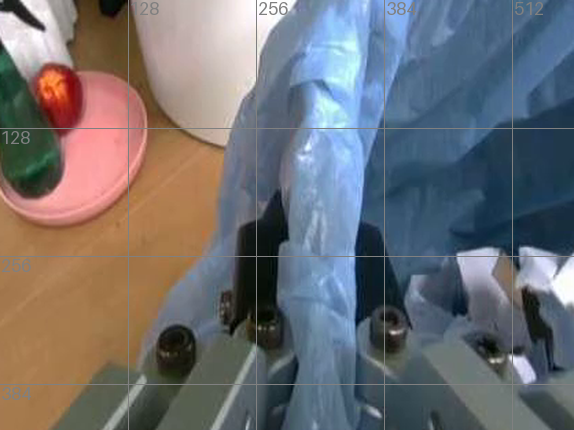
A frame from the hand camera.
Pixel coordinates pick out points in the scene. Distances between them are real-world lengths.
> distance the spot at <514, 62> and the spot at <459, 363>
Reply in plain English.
About 0.151 m.
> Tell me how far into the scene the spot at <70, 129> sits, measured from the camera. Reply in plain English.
Roughly 0.626 m from the viewpoint.
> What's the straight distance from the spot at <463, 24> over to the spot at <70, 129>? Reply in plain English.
About 0.587 m apart.
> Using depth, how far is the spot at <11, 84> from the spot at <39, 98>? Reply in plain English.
It comes to 0.068 m.
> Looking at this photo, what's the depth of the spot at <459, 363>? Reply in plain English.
About 0.078 m from the camera.
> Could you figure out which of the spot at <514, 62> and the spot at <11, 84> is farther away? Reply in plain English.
The spot at <11, 84>, by depth.
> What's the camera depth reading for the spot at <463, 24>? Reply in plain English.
I'd estimate 0.186 m.
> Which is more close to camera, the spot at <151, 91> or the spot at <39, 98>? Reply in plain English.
Should be the spot at <39, 98>.
